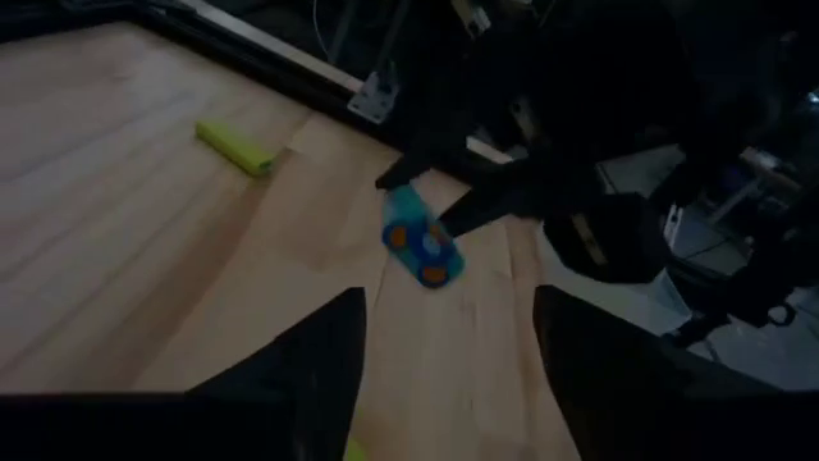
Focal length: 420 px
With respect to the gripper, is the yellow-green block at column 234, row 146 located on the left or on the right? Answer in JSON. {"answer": "left"}
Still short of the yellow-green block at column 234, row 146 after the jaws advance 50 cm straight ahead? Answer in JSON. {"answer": false}
